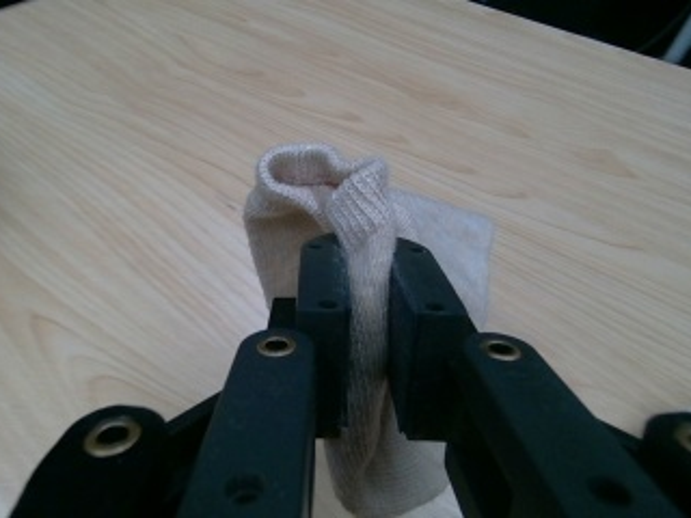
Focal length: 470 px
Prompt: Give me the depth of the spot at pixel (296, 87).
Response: 34.3 centimetres

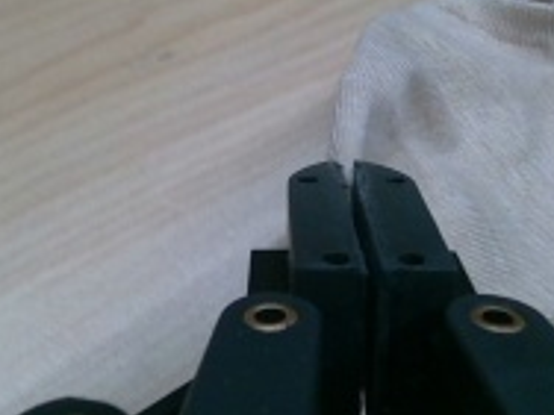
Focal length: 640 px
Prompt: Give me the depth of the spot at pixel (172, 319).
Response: 17.3 centimetres

